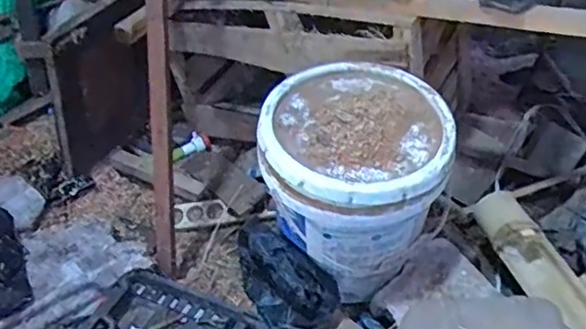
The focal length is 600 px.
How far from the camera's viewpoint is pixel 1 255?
1.020 meters

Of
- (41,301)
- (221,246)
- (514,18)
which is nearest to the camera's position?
(514,18)

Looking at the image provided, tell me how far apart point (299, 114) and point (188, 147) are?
557 millimetres

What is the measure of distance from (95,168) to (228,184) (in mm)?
321

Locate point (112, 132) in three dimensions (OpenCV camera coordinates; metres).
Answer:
(-0.411, -0.073, 1.367)

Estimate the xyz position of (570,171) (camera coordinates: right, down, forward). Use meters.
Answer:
(0.601, 0.015, 1.302)

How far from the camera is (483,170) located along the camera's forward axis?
1.309 m

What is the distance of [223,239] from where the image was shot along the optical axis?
4.171ft

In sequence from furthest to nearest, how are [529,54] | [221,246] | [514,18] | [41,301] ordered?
[529,54] > [221,246] > [41,301] > [514,18]

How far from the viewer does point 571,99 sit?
1.454 metres

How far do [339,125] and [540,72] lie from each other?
746 mm

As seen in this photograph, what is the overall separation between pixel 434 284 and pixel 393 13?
1.568 ft

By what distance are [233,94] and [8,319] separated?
82.8cm

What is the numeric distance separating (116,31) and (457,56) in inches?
28.98

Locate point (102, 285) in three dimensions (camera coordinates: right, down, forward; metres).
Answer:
(-0.341, 0.216, 1.073)

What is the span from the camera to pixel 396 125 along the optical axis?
0.953 metres

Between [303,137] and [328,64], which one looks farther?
[328,64]

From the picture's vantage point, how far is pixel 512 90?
1577 millimetres

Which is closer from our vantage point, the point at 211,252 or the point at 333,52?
the point at 333,52

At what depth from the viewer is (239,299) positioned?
1172mm

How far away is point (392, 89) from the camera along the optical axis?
3.350 feet

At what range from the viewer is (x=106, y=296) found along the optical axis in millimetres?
1073

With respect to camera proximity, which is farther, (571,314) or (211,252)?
(211,252)
